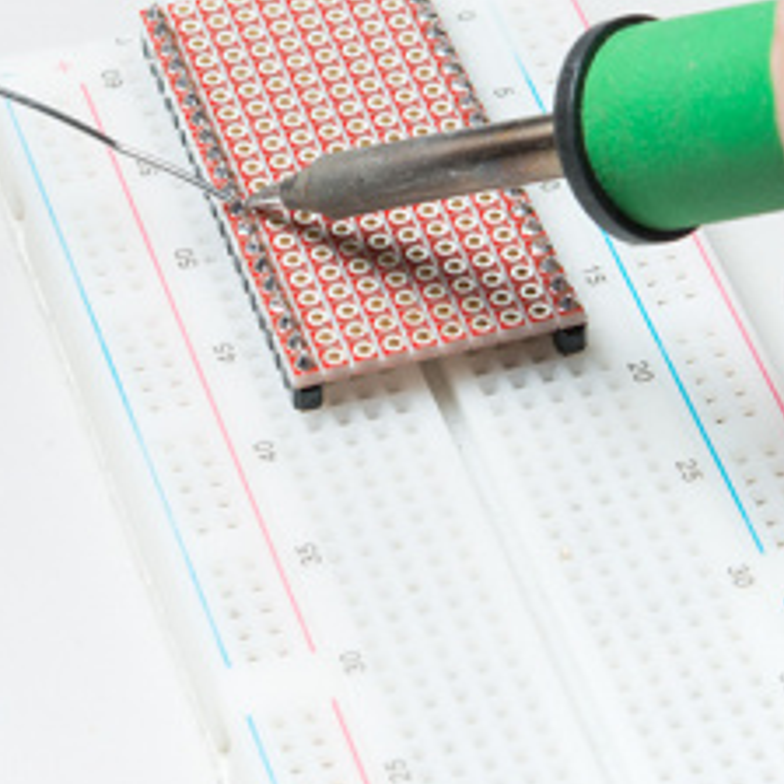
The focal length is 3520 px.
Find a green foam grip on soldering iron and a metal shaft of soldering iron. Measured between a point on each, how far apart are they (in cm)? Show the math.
Green foam grip on soldering iron: at (687, 117), depth ~ 27.9 cm
Metal shaft of soldering iron: at (418, 169), depth ~ 30.3 cm
Gap in the image plane ~ 2.1 cm
Depth gap = 30.3 - 27.9 = 2.4 cm
Straight-line distance = sqrt(gap in the image plane**2 + depth gap**2) = sqrt(2.1**2 + 2.4**2) = 3.2 cm
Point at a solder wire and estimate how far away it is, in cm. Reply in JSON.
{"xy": [8, 96], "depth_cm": 33.9}
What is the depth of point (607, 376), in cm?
32.1
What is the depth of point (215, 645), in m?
0.302
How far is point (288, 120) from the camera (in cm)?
33.3
